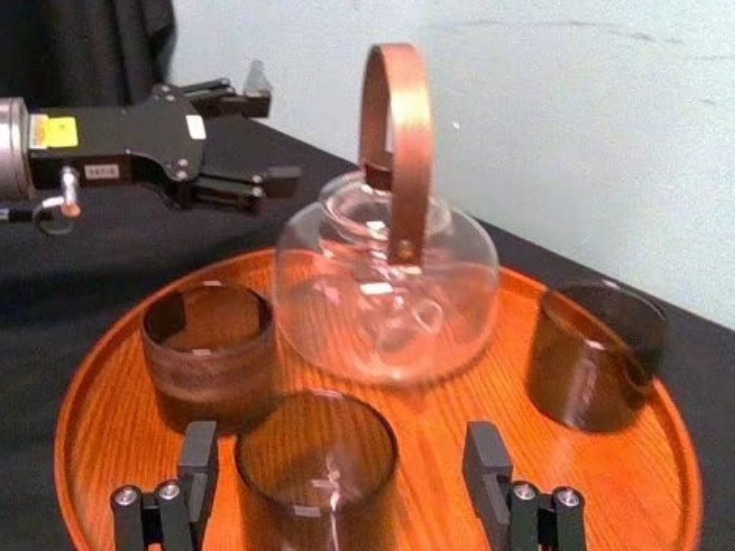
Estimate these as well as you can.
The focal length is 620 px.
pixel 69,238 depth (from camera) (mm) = 525
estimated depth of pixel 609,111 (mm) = 466
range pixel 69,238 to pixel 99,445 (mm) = 271
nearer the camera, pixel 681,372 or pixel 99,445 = pixel 99,445
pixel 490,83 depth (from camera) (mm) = 536
